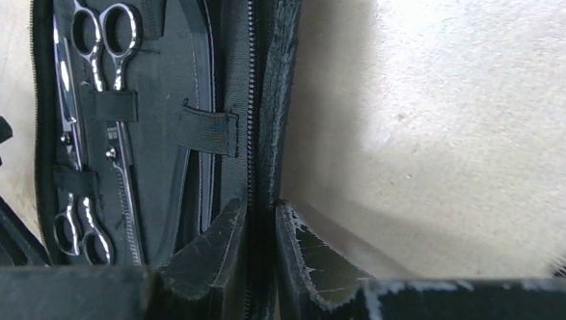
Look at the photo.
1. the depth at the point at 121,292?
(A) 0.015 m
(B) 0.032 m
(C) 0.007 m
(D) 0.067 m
(B)
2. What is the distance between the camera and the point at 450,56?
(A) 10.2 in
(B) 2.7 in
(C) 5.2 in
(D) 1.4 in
(C)
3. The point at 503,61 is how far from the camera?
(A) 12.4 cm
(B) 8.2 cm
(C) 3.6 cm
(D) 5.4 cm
(A)
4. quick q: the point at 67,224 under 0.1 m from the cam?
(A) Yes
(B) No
(B)
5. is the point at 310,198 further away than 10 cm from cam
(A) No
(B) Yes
(B)
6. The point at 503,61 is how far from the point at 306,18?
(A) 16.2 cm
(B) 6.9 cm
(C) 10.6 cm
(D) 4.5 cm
(B)
